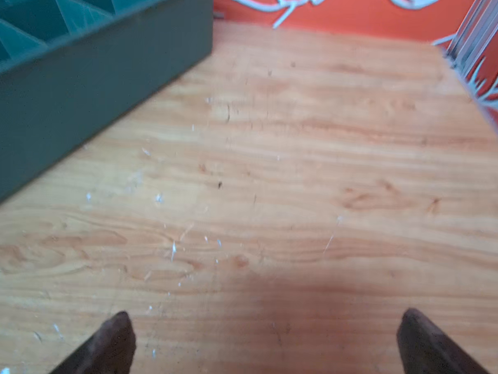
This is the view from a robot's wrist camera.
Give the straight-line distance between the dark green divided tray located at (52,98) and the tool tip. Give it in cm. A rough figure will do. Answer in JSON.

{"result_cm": 20}

